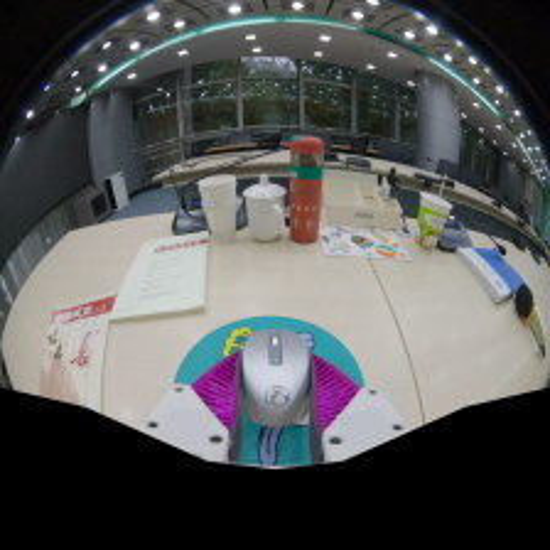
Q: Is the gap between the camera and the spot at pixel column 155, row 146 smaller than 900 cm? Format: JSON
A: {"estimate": true}
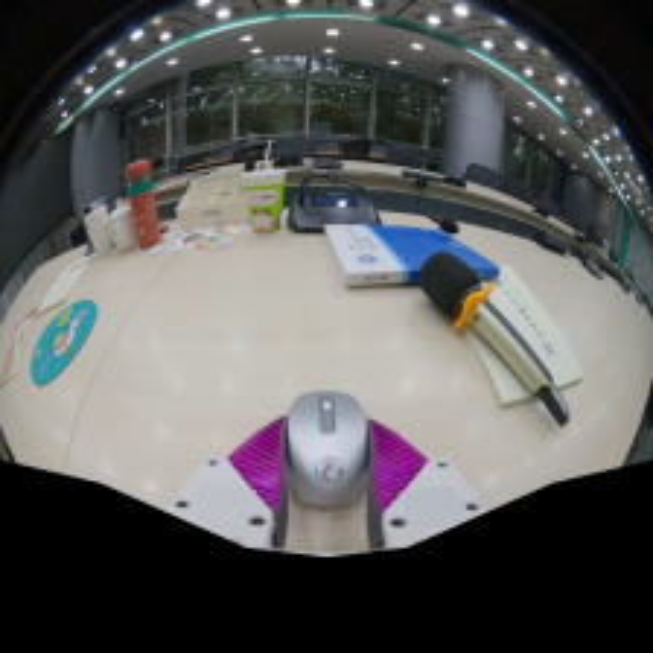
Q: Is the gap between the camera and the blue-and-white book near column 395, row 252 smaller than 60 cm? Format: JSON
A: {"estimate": true}
